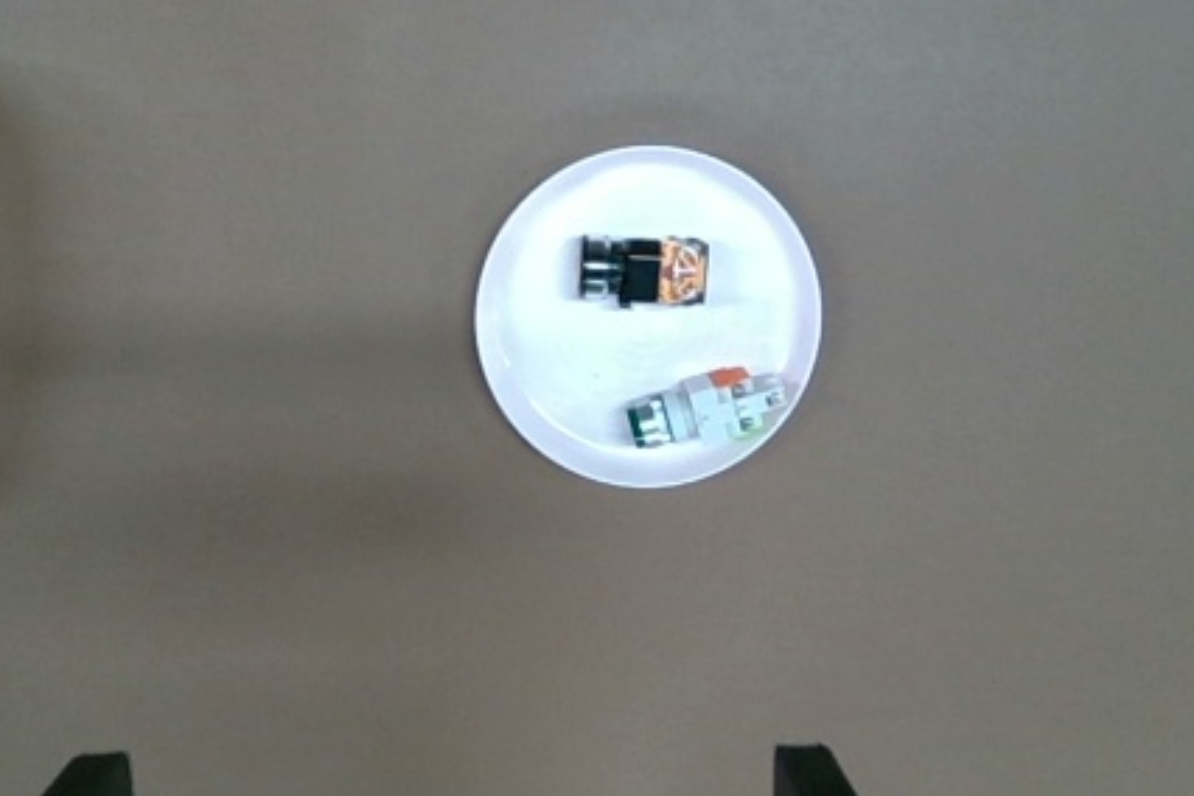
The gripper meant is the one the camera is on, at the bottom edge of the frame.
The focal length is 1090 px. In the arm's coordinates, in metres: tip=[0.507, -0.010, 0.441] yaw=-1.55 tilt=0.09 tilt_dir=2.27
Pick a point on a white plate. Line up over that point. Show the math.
White plate: pixel (564, 357)
Where the gripper would land: (551, 346)
Offset right in the image ≈ 0.007 m
Offset up in the image ≈ -0.006 m
Image right, in the arm's axes = (cos(yaw), sin(yaw)) = (cos(-1.55), sin(-1.55)) = (0.021, -1.000)
Image up, in the arm's axes = (-sin(yaw), cos(yaw)) = (1.000, 0.021)
Move = offset right × image right + offset up × image up = 0.007 × (0.021, -1.000) + (-0.006) × (1.000, 0.021) = (-0.006, -0.007) m
Goal = tip + move = (0.507, -0.010) + (-0.006, -0.007) = (0.501, -0.017) m
Length of the move = √((-0.006)² + (-0.007)²) = 0.009 m
Already lined up (within 0.02 m)? 0.009 < 0.02, so yes
